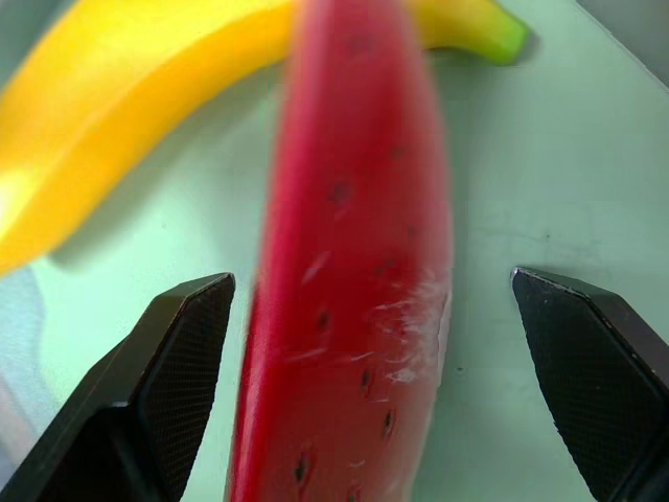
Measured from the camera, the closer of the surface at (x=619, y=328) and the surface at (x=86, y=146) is the surface at (x=619, y=328).
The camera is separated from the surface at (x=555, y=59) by 10 cm.
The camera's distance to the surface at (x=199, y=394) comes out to 8 cm.
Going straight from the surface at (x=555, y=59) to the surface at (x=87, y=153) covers 12 cm.
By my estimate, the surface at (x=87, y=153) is 11 cm from the camera.
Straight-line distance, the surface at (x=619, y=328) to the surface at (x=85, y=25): 13 cm.
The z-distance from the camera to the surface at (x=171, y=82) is 11 cm.
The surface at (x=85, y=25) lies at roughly 10 cm from the camera.
